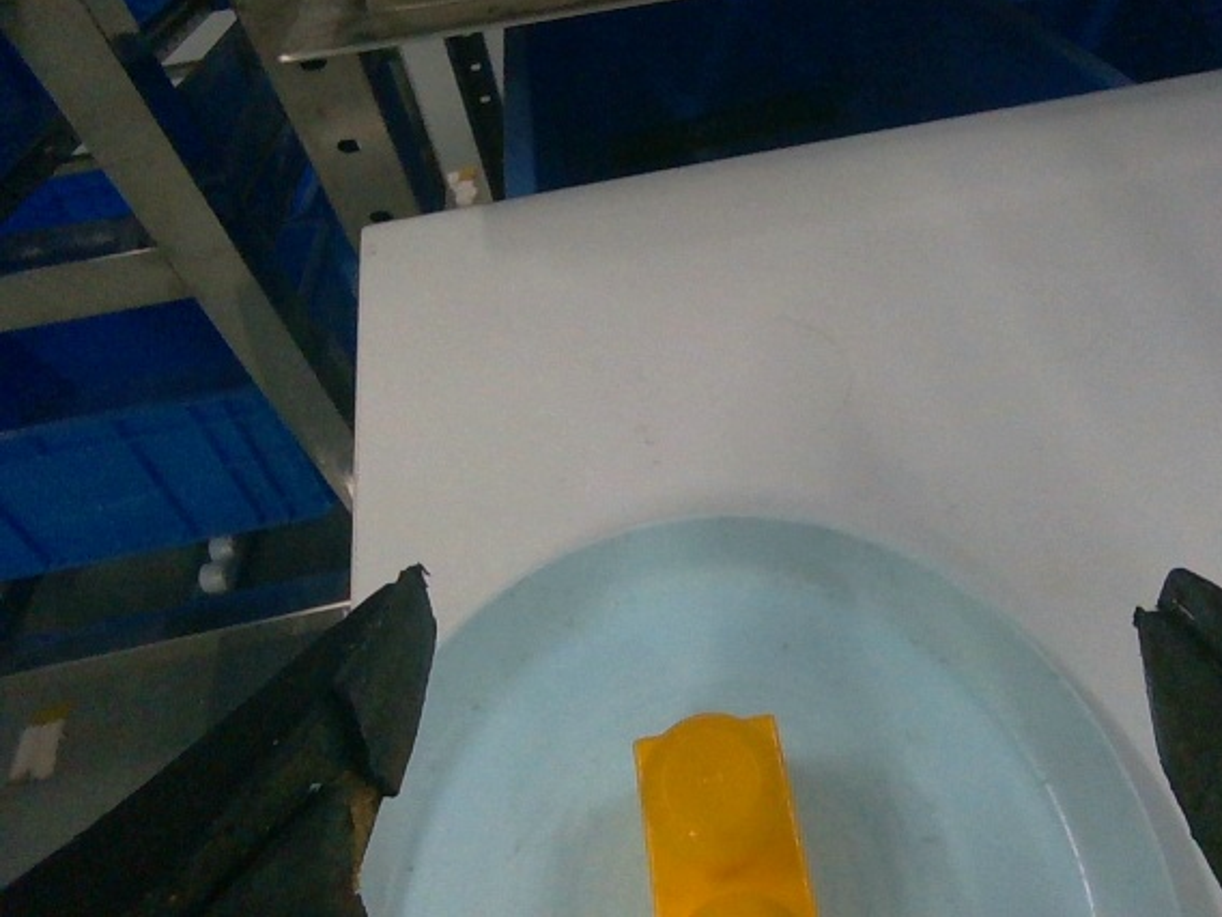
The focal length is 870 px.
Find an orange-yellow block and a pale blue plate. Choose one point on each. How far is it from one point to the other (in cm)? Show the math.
Orange-yellow block: at (726, 821), depth: about 15.1 cm
Pale blue plate: at (947, 638), depth: about 21.9 cm
Difference in the image plane: about 6.0 cm
Depth difference = 21.9 - 15.1 = 6.8 cm
Total distance = sqrt(difference in the image plane^2 + depth difference^2) = sqrt(6.0^2 + 6.8^2) = 9.1 cm
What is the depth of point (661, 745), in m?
0.160
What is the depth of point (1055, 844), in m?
0.193
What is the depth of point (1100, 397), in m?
0.279
